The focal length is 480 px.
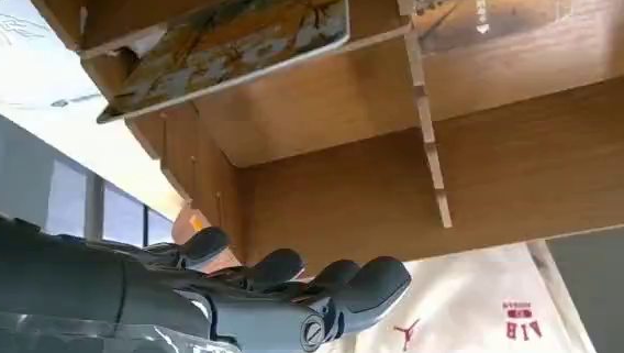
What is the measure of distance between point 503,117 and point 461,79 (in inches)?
1.30

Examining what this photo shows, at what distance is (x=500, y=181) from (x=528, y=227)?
0.97 inches

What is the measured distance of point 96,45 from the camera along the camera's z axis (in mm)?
144

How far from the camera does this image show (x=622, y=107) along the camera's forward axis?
0.241 m

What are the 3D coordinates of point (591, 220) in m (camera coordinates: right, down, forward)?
(0.125, 0.020, 0.227)

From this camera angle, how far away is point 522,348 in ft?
2.502

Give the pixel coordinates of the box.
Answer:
[479,168]

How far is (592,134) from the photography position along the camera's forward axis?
0.239 meters

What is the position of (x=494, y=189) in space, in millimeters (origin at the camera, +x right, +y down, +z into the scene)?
(88, 6, 240)

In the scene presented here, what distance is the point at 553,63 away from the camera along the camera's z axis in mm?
235

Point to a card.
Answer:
(237,41)

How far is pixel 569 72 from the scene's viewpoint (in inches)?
9.48

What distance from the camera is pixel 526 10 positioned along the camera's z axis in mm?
208

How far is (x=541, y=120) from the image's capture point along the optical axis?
9.74 inches
